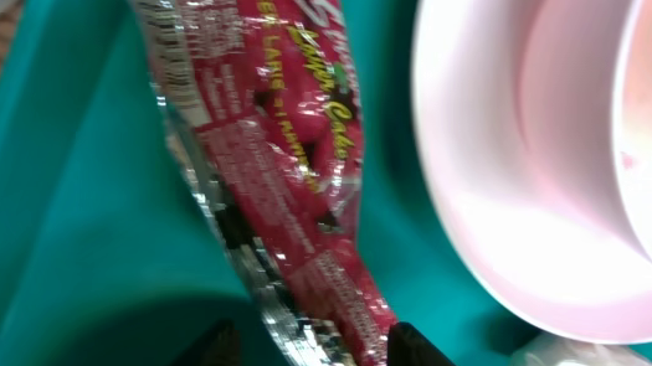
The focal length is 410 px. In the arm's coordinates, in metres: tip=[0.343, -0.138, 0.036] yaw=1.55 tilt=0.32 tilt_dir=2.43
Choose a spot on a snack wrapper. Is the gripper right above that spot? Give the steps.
Snack wrapper: pixel (252, 61)
Where the gripper would land: (306, 325)
Gap right in the picture ~ -0.011 m
Gap up in the picture ~ 0.064 m
Picture right, in the arm's axes = (cos(yaw), sin(yaw)) = (cos(1.55), sin(1.55)) = (0.021, 1.000)
Picture up, in the arm's axes = (-sin(yaw), cos(yaw)) = (-1.000, 0.021)
Move = gap right * picture right + gap up * picture up = -0.011 * (0.021, 1.000) + 0.064 * (-1.000, 0.021) = (-0.064, -0.010) m
Goal = tip + move = (0.343, -0.138) + (-0.064, -0.010) = (0.279, -0.148) m
Length of the move = sqrt((-0.064)**2 + (-0.010)**2) = 0.065 m
Lined up (within 0.02 m)? 0.065 >= 0.02, so no
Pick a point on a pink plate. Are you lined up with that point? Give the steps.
Pink plate: pixel (558, 269)
Where the gripper would land: (306, 325)
Gap right in the picture ~ 0.095 m
Gap up in the picture ~ -0.001 m
Picture right, in the arm's axes = (cos(yaw), sin(yaw)) = (cos(1.55), sin(1.55)) = (0.021, 1.000)
Picture up, in the arm's axes = (-sin(yaw), cos(yaw)) = (-1.000, 0.021)
Move = gap right * picture right + gap up * picture up = 0.095 * (0.021, 1.000) + (-0.001) * (-1.000, 0.021) = (0.003, 0.095) m
Goal = tip + move = (0.343, -0.138) + (0.003, 0.095) = (0.346, -0.043) m
Length of the move = sqrt(0.003**2 + 0.095**2) = 0.095 m
Lined up (within 0.02 m)? 0.095 >= 0.02, so no
